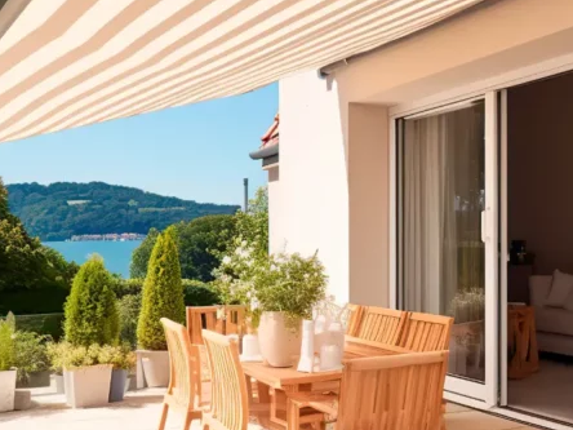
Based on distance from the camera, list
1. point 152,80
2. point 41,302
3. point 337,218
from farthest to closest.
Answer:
point 41,302 → point 337,218 → point 152,80

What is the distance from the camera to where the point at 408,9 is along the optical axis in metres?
6.18

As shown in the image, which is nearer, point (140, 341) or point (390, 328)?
point (390, 328)

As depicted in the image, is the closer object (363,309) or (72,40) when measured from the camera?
(72,40)

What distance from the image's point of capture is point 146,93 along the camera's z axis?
7149 millimetres

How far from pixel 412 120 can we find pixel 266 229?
13.4 meters

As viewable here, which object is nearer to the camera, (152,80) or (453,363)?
(152,80)

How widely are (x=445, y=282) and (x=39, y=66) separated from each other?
17.0 feet

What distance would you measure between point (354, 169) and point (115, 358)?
3.47 metres

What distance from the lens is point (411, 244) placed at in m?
9.45

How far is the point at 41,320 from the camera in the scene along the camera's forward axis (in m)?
10.9

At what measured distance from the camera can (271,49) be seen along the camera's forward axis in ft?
21.3

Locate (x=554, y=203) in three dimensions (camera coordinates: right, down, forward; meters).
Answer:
(4.16, -0.19, 12.85)

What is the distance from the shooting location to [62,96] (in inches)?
245

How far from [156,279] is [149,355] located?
96 cm

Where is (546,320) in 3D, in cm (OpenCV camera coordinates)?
(343, 139, 1101)

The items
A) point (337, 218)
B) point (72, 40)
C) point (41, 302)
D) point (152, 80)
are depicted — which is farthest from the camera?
point (41, 302)

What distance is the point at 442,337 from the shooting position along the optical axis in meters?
6.54

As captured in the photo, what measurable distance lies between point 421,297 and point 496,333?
5.04 feet

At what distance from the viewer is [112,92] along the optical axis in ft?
21.6

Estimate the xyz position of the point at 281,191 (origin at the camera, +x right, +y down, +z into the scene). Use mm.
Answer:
(-60, -322, 11316)

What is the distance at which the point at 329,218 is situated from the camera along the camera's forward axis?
990cm

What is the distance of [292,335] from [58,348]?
15.6 ft
